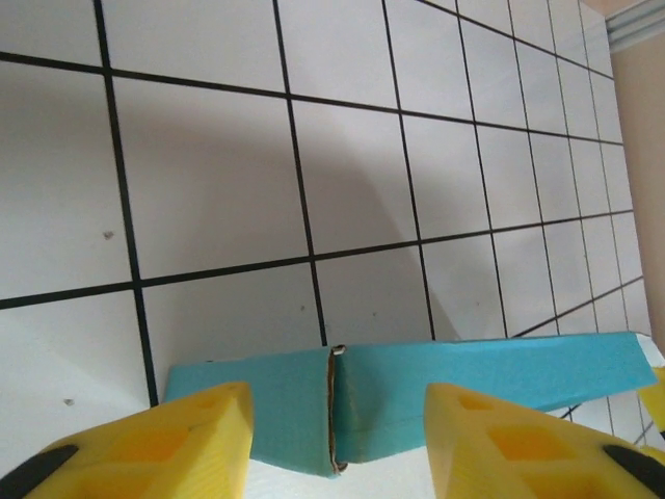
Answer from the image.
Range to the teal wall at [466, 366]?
123 mm
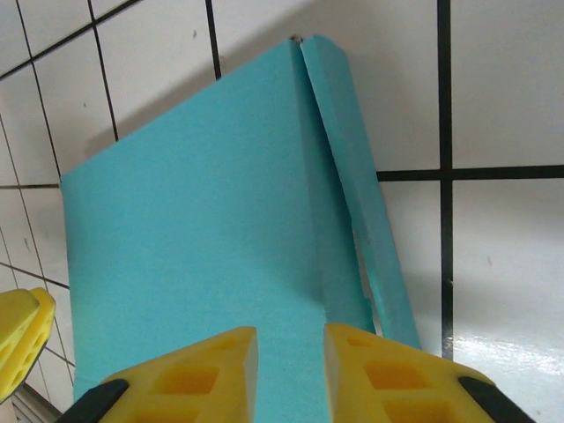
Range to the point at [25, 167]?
330 mm
